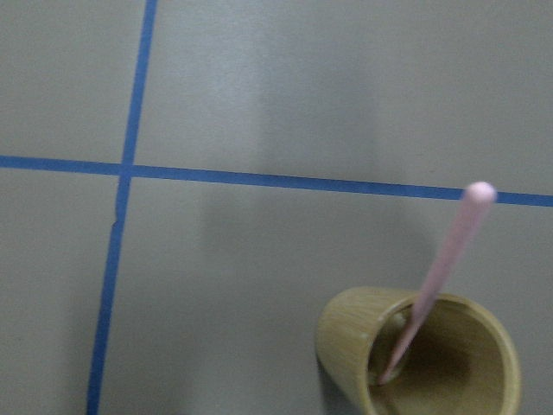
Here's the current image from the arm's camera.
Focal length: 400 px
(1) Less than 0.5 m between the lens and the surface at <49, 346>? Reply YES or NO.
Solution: YES
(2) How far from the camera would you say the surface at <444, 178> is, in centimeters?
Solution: Roughly 34.9 cm from the viewpoint.
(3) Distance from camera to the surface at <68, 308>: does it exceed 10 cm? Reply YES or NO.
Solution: YES
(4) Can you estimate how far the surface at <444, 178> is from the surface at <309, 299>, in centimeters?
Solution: Around 15.8 cm.
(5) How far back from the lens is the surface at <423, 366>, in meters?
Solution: It's 0.279 m away.
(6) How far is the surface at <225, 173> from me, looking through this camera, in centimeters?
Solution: Maybe 34.1 cm.
